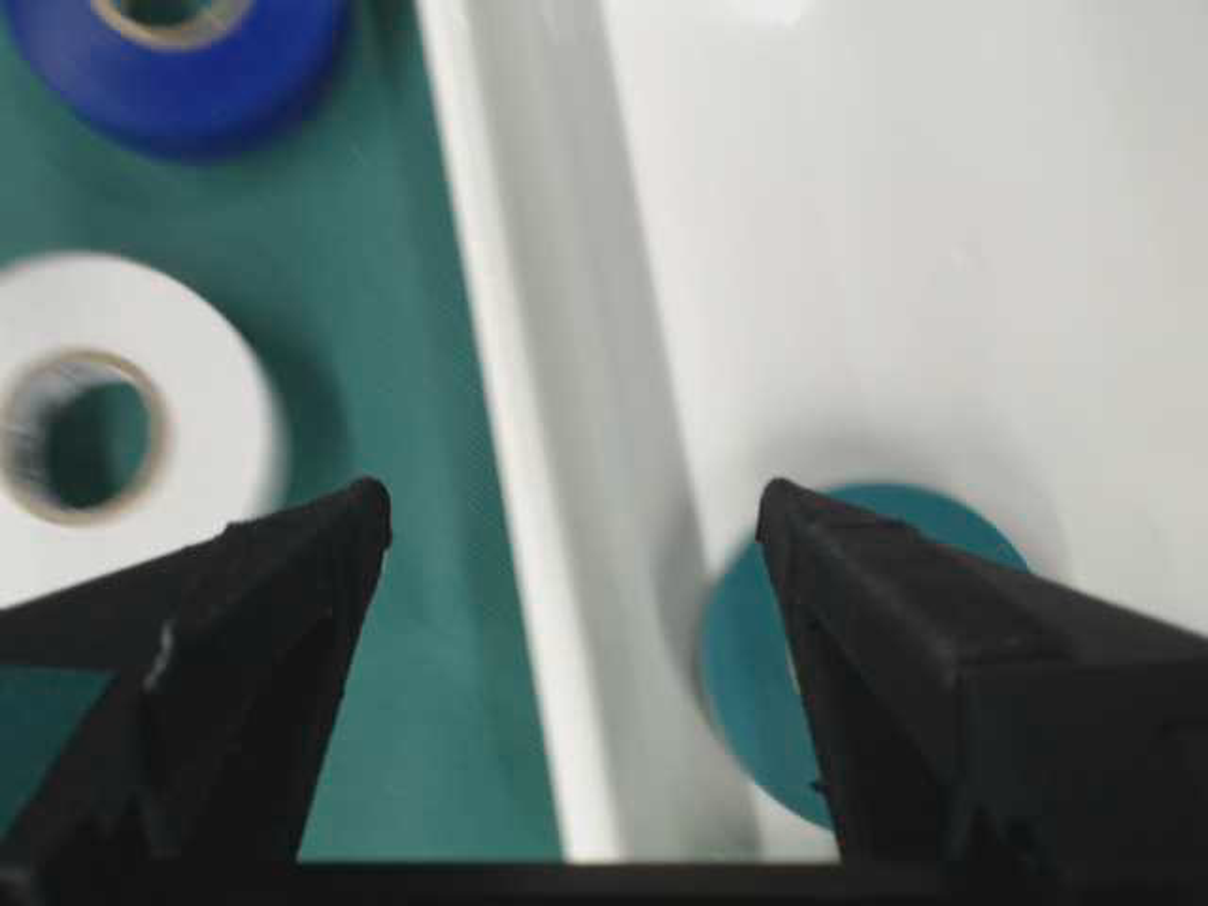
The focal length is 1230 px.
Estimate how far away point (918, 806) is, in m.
0.117
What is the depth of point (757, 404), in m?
0.276
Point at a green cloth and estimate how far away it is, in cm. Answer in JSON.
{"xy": [316, 236], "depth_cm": 27.9}
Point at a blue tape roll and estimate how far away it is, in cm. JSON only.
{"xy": [195, 89], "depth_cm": 26.3}
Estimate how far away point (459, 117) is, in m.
0.237
